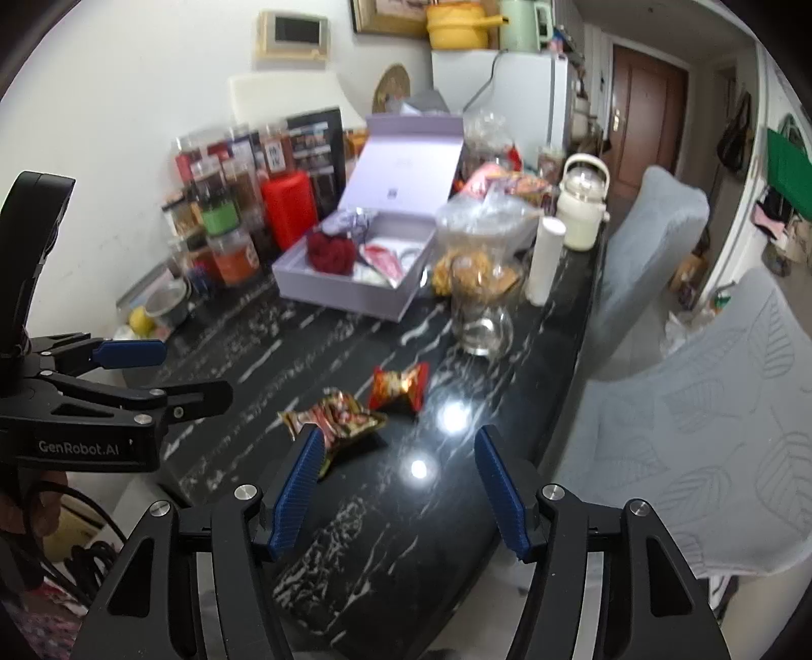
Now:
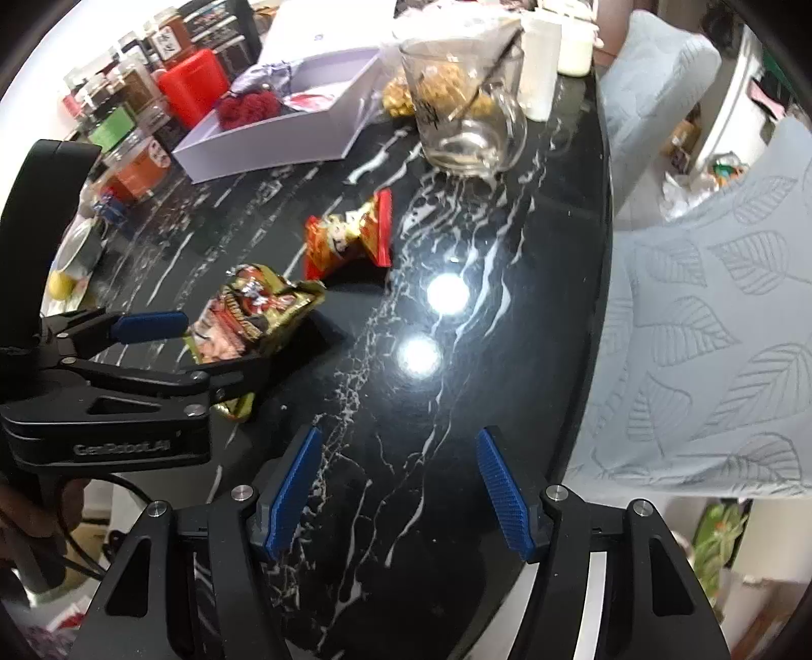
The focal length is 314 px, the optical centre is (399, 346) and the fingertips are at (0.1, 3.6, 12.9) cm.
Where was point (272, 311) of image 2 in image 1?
[352, 423]
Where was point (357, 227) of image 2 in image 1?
[406, 385]
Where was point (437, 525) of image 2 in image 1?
[422, 554]
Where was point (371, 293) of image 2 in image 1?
[406, 422]
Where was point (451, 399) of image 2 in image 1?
[442, 488]
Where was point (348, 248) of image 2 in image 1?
[400, 397]
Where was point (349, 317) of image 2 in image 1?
[391, 434]
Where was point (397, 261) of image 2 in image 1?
[424, 407]
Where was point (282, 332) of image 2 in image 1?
[356, 437]
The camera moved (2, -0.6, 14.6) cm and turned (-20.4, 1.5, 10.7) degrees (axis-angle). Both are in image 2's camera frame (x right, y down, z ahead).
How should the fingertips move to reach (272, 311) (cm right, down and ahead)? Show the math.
Match in image 1: (352, 423)
Lens distortion: too large to triangulate
Estimated depth: about 16.5 cm
Right of the camera: about -7.1 cm
Down from the camera: about -2.0 cm
Offset = (right, down, depth) - fingertips = (-7.1, -2.0, 16.5) - (0.1, 3.6, 12.9) = (-7.2, -5.6, 3.6) cm
Between the fingers? no
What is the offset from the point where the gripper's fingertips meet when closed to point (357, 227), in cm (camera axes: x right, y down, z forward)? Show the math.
Match in image 1: (406, 385)
Lens distortion: too large to triangulate
Estimated depth: about 17.3 cm
Right of the camera: about -2.5 cm
Down from the camera: about -7.0 cm
Offset = (right, down, depth) - fingertips = (-2.5, -7.0, 17.3) - (0.1, 3.6, 12.9) = (-2.6, -10.6, 4.4) cm
Between the fingers? no
